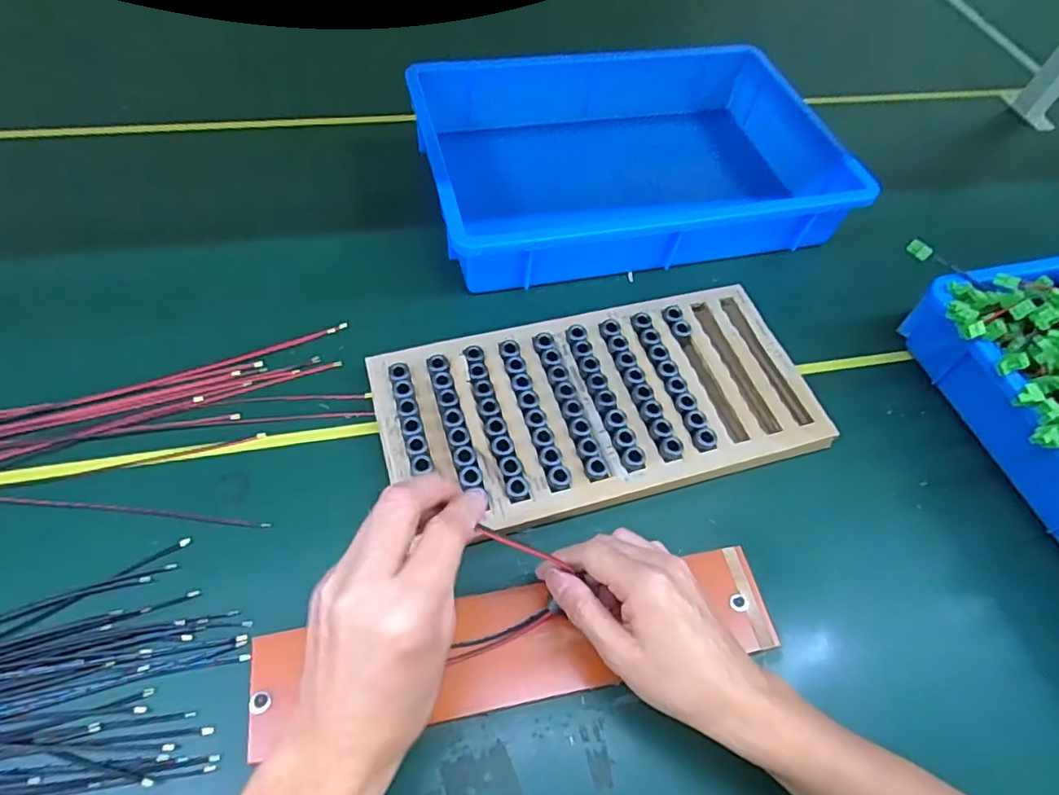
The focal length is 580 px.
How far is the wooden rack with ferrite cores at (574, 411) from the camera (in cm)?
49.3
